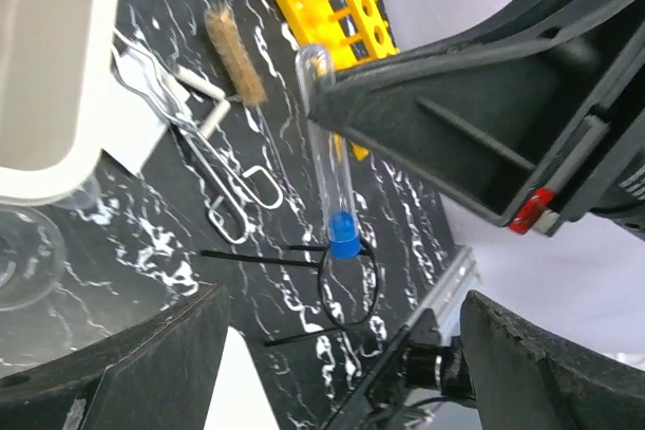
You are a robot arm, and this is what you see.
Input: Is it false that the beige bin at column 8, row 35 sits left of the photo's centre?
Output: No
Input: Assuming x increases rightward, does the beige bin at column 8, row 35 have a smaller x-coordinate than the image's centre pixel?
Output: Yes
